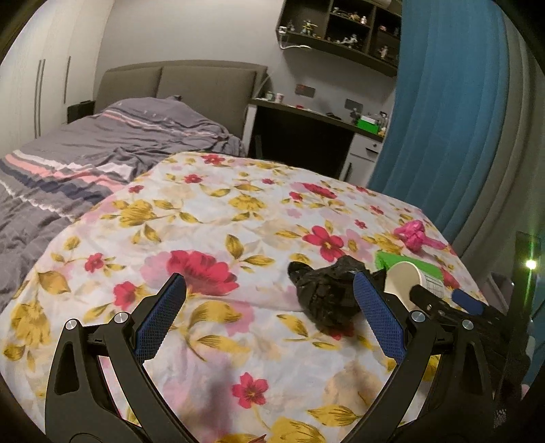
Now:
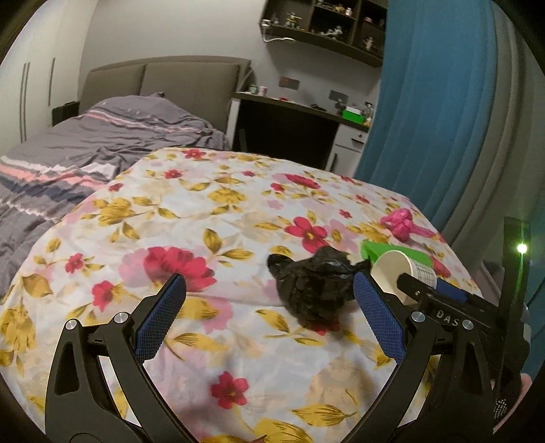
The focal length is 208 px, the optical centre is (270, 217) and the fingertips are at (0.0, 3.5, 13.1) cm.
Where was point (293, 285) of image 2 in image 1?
[313, 292]
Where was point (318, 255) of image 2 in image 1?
[339, 264]
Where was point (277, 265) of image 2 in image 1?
[297, 272]
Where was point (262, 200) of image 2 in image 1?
[281, 209]
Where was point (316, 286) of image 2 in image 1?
[337, 293]
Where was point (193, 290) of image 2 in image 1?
[216, 294]
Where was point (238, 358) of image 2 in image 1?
[259, 360]
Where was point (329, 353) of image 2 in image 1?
[344, 357]
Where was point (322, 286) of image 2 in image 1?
[343, 293]
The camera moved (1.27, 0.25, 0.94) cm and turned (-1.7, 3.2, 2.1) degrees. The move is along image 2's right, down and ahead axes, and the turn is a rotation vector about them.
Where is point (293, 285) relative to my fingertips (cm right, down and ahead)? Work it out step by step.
Match in image 1: (313, 292)
Lens distortion: too large to triangulate
Depth by eye ≈ 17.5 cm
Right of the camera ≈ 2.0 cm
Down from the camera ≈ 6.0 cm
Offset = (right, down, depth) - fingertips = (2.0, 6.0, 17.5) - (0.0, 3.5, 13.1) = (2.0, 2.5, 4.4) cm
Between the fingers? no
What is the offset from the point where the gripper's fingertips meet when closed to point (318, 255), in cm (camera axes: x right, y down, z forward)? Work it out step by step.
Match in image 1: (339, 264)
Lens distortion: too large to triangulate
Depth by eye ≈ 15.2 cm
Right of the camera ≈ 3.6 cm
Down from the camera ≈ 2.9 cm
Offset = (right, down, depth) - fingertips = (3.6, 2.9, 15.2) - (0.0, 3.5, 13.1) = (3.6, -0.6, 2.1) cm
Between the fingers? no
